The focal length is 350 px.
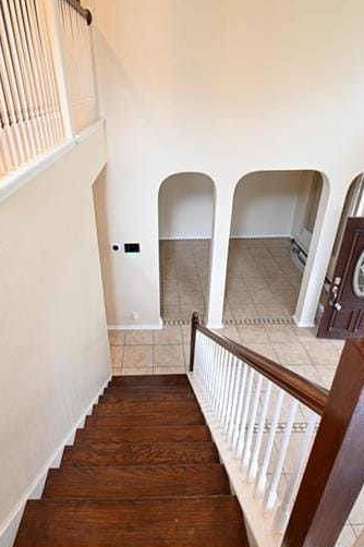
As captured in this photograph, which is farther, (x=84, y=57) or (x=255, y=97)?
(x=255, y=97)

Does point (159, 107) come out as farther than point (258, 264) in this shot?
No

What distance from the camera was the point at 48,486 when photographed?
72.8 inches

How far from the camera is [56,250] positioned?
200cm

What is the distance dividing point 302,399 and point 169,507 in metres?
0.97

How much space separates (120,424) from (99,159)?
2.39 metres

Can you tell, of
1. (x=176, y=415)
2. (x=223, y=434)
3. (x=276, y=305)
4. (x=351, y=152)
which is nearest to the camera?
(x=223, y=434)

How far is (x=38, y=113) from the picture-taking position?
178 cm

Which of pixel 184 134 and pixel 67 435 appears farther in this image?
pixel 184 134

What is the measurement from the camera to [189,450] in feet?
7.26

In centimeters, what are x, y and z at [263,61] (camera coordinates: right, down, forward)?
(81, -215, 349)

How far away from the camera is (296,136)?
12.8 feet

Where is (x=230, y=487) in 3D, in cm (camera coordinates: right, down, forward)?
(24, 107, 182)

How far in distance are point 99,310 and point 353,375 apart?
2.77m

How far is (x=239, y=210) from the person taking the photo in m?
7.39

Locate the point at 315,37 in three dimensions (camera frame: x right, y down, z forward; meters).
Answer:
(1.31, -2.33, 3.42)

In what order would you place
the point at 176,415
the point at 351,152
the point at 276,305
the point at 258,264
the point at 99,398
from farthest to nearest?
the point at 258,264 > the point at 276,305 > the point at 351,152 > the point at 99,398 > the point at 176,415

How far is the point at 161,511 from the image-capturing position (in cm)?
158

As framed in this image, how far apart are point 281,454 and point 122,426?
163cm

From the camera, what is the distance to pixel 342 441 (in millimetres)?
823

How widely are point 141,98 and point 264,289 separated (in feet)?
11.9

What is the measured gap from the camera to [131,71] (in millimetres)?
3416

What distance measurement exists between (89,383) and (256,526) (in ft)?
6.54
